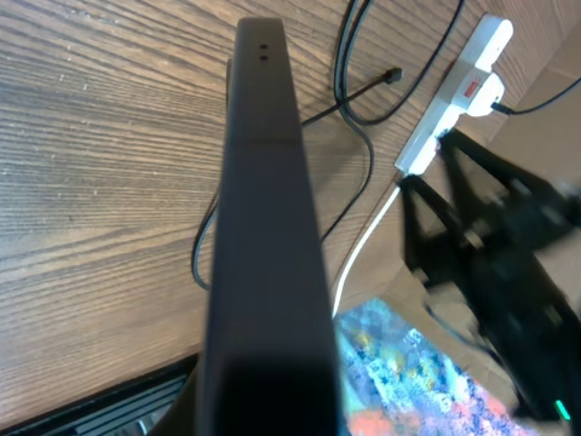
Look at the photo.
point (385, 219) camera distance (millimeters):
669
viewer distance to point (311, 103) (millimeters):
344
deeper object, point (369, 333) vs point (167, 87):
point (369, 333)
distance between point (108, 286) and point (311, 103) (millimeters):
227
